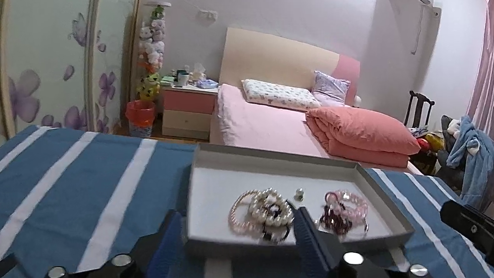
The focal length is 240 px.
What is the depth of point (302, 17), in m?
2.03
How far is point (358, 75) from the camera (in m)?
2.29
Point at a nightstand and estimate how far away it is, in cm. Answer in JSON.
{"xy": [188, 105], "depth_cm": 198.3}
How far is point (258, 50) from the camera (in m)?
2.10
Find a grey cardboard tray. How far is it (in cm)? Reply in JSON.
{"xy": [224, 172], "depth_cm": 39.1}
